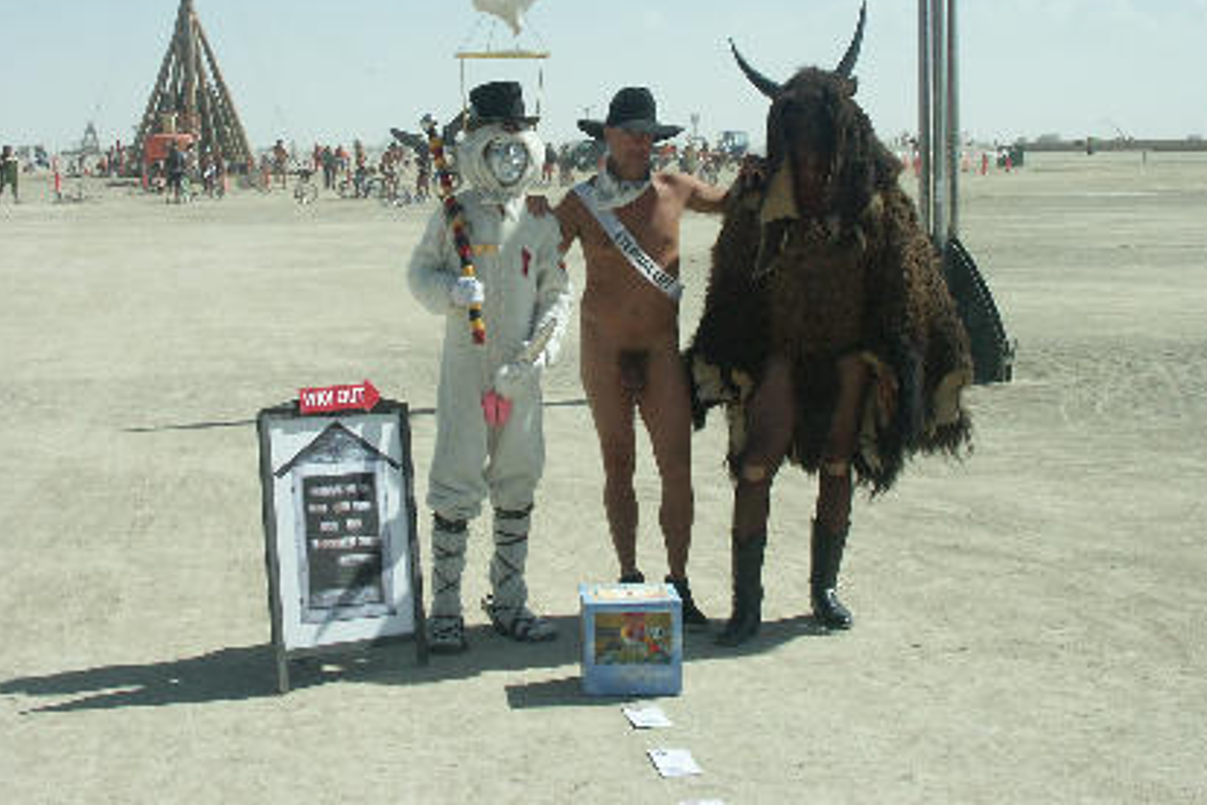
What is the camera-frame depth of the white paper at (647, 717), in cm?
581.0
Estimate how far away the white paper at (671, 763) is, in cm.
537.2
